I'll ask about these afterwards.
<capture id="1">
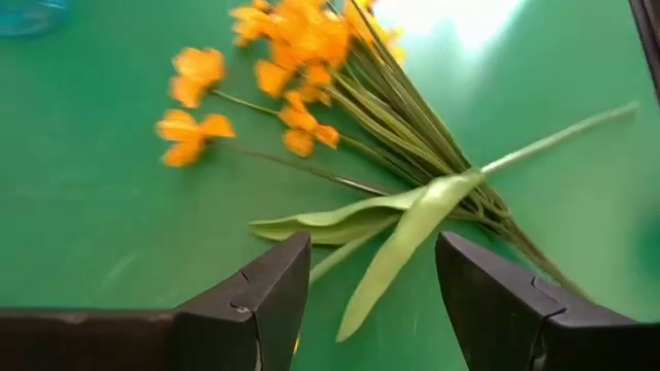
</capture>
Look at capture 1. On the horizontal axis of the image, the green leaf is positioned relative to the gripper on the right.
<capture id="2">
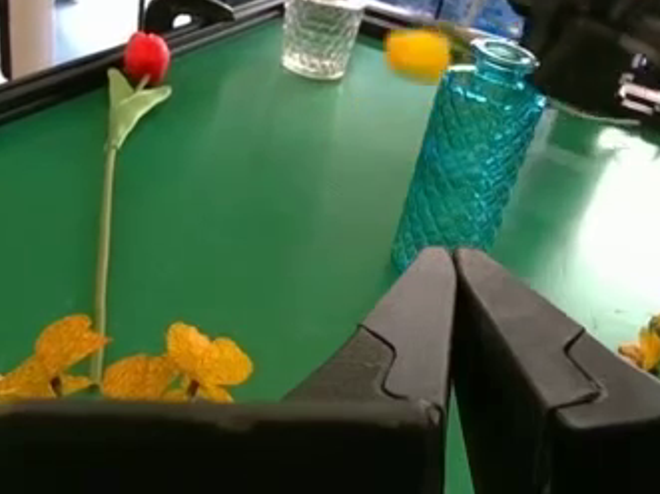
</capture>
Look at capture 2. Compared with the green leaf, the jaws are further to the right in the image.
